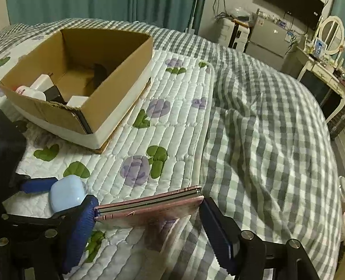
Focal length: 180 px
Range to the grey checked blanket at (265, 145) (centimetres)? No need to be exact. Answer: The grey checked blanket at (265, 145) sits about 19 cm away.
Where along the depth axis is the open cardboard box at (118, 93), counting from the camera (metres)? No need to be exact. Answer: Its depth is about 0.22 m.
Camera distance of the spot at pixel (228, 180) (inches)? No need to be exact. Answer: Maybe 7 in.
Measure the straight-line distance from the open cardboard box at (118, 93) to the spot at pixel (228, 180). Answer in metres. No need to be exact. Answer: roughly 0.17 m
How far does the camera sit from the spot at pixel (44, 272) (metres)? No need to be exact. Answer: Estimated at 0.04 m.
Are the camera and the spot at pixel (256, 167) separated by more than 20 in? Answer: no
